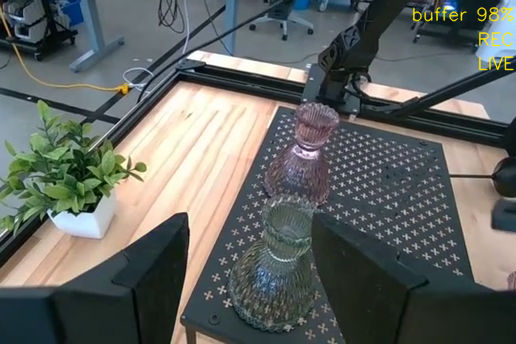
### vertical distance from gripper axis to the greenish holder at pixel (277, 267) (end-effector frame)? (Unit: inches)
down: 3.1 in

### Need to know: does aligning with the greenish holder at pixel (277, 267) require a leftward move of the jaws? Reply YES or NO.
NO

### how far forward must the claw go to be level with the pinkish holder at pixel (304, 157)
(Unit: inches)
7.6 in

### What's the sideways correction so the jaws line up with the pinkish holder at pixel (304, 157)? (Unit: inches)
right: 2.6 in

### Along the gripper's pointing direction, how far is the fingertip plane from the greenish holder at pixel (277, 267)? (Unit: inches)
3.3 in

